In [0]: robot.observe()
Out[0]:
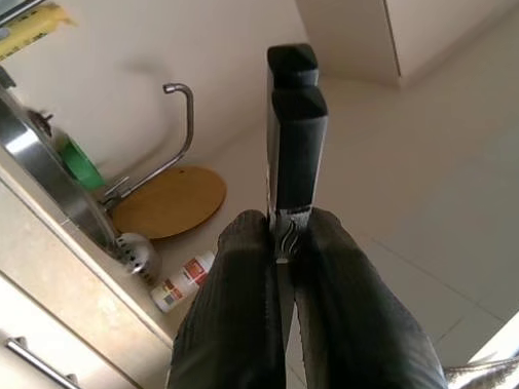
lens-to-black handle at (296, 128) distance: 68 mm.
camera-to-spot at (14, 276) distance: 451 mm.
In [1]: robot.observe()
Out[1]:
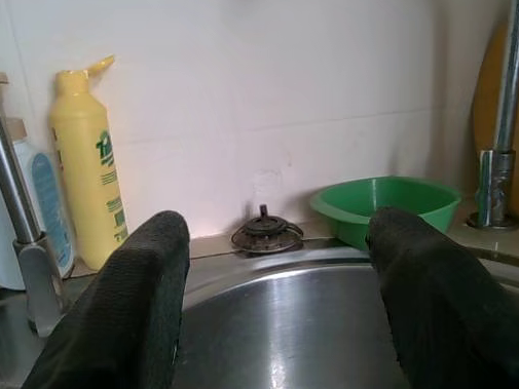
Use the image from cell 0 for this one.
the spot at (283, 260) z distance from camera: 88 mm.
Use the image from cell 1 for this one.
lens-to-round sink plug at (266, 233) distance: 429 mm.
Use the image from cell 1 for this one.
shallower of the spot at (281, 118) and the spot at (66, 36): The spot at (66, 36).
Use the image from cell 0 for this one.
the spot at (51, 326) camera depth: 496 mm.
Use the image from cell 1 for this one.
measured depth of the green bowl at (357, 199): 476 mm.
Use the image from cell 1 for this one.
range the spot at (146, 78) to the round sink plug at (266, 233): 196 mm.
